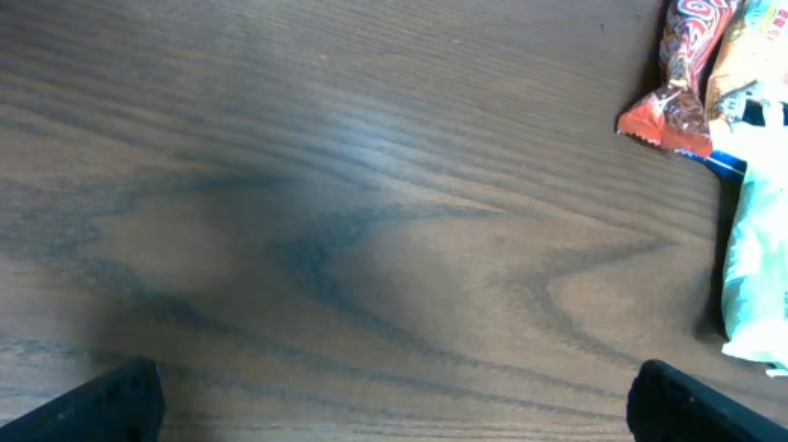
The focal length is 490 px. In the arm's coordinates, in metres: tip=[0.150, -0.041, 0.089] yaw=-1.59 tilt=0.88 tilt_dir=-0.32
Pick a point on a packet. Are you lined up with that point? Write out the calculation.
Packet: pixel (664, 120)
Where the gripper would land if it went straight down: (293, 394)
Gap right in the image ≈ 0.198 m
Gap up in the image ≈ 0.153 m
Image right, in the arm's axes = (cos(yaw), sin(yaw)) = (cos(-1.59), sin(-1.59)) = (-0.019, -1.000)
Image up, in the arm's axes = (-sin(yaw), cos(yaw)) = (1.000, -0.019)
Move = gap right * image right + gap up * image up = 0.198 * (-0.019, -1.000) + 0.153 * (1.000, -0.019) = (0.149, -0.201) m
Target = tip + move = (0.150, -0.041) + (0.149, -0.201) = (0.299, -0.242) m
Distance to move = sqrt(0.149^2 + (-0.201)^2) = 0.250 m
Lined up (within 0.02 m)? 0.250 >= 0.02, so no
